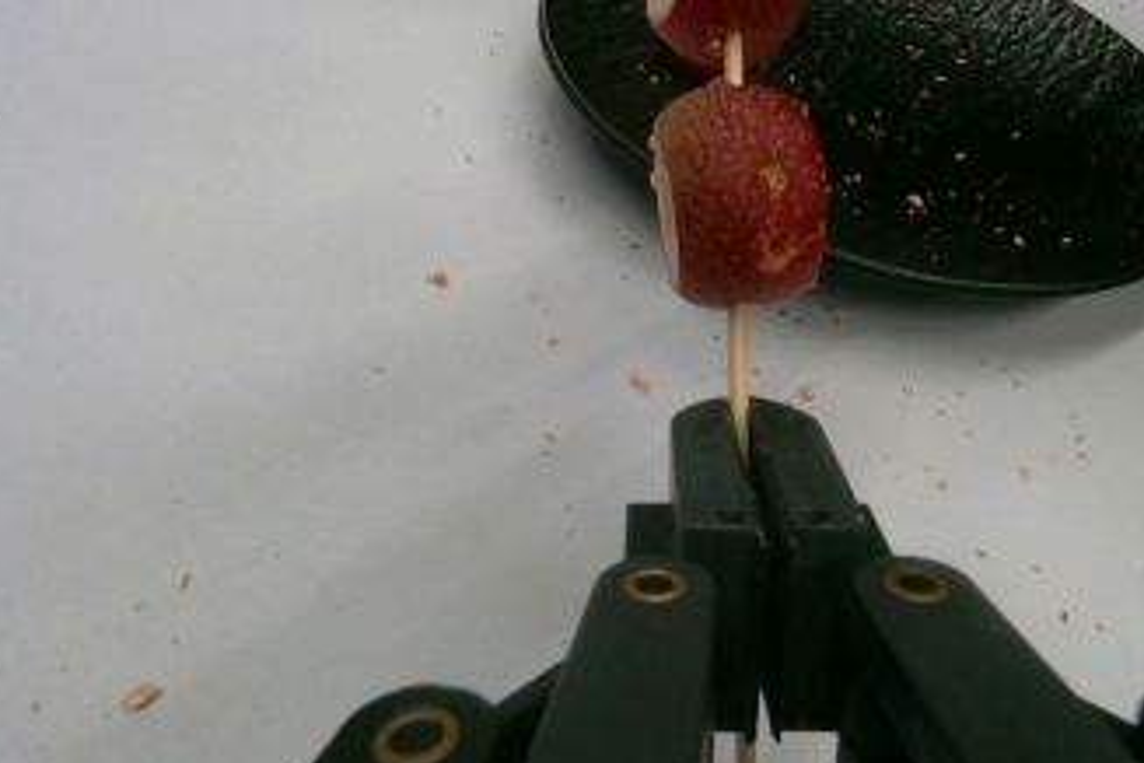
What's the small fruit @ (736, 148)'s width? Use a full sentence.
The small fruit @ (736, 148) has a width of 0.02m.
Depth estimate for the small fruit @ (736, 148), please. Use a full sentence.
From where the picture was taken, the small fruit @ (736, 148) is about 0.09m away.
